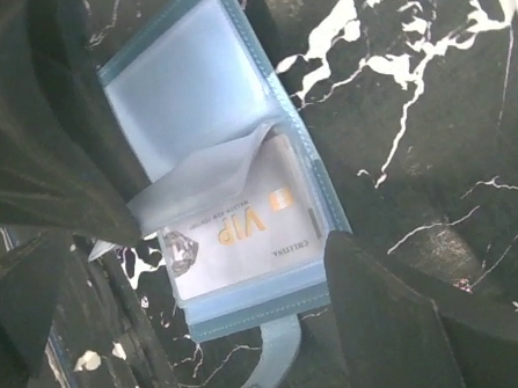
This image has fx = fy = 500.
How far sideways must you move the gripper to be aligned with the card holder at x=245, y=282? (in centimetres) Roughly 2.3cm right for the card holder at x=245, y=282.
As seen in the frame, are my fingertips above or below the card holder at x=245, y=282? In the frame, the fingertips are above the card holder at x=245, y=282.
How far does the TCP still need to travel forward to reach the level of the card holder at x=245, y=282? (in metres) 0.029m ahead.
